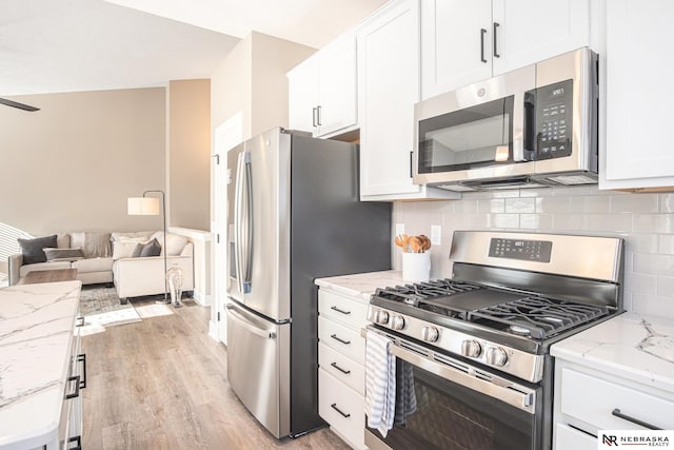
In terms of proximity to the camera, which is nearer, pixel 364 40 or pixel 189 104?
pixel 364 40

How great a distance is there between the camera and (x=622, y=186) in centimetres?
126

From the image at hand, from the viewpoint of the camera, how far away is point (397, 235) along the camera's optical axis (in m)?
2.48

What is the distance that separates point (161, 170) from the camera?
25.6 ft

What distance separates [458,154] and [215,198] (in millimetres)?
3092

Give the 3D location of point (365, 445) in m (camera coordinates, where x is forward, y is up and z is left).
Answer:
(1.83, -1.04, -0.14)

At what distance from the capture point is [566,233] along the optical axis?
5.46 ft

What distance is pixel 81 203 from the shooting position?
23.7 feet

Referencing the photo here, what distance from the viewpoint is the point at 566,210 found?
5.48 ft

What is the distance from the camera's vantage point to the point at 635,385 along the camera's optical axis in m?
0.97

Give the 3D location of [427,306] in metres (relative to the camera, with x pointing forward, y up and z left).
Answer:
(1.55, -0.33, -0.36)

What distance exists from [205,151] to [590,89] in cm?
664

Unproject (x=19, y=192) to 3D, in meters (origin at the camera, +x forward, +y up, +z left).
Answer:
(6.82, 0.58, 5.62)

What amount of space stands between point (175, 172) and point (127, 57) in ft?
7.40

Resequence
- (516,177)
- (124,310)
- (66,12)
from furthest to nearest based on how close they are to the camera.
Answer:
(124,310) → (66,12) → (516,177)

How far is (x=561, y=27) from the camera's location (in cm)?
138

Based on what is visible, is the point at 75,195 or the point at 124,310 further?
the point at 75,195

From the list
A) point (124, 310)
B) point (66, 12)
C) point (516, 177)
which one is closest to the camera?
point (516, 177)

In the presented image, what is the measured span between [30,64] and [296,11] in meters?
4.23

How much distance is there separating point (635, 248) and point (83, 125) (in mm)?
8496

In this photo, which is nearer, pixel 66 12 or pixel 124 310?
pixel 66 12

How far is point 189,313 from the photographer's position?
5.02m

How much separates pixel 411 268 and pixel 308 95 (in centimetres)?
153
